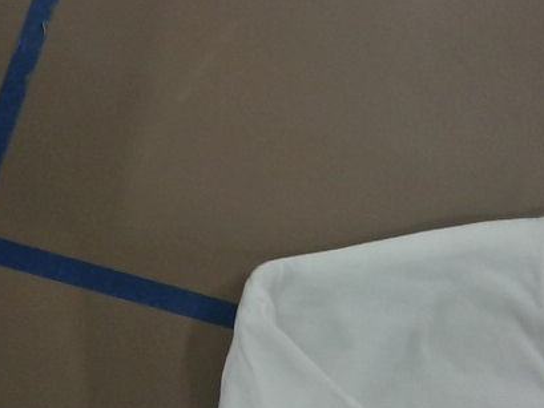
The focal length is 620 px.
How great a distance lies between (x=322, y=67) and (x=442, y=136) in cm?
6.2

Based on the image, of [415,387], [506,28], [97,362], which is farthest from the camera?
[506,28]

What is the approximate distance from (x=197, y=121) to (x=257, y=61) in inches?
1.48

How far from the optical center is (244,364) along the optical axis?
24.1cm

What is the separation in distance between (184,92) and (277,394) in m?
0.126

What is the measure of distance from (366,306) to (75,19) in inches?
6.58

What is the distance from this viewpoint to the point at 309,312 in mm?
253

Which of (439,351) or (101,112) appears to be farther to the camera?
(439,351)

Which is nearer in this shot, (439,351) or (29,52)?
(29,52)

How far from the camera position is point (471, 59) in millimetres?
289

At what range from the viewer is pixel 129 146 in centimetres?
24.5

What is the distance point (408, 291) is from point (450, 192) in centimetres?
4.9

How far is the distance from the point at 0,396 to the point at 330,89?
180 mm

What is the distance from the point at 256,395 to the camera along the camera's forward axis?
0.240 metres

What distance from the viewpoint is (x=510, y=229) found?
27.9cm

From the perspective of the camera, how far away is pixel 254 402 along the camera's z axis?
23.9cm

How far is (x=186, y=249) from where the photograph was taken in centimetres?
24.7

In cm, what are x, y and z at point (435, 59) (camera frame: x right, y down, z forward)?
(7.4, -6.6, 28.4)

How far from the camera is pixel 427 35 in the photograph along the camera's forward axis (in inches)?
11.20

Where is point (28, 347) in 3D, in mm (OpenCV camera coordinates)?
(-91, 54, 228)

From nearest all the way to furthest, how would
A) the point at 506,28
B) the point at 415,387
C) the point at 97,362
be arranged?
the point at 97,362
the point at 415,387
the point at 506,28

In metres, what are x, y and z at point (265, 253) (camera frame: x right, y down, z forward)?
(-0.003, 0.020, 0.255)

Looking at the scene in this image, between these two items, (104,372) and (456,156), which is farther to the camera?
(456,156)
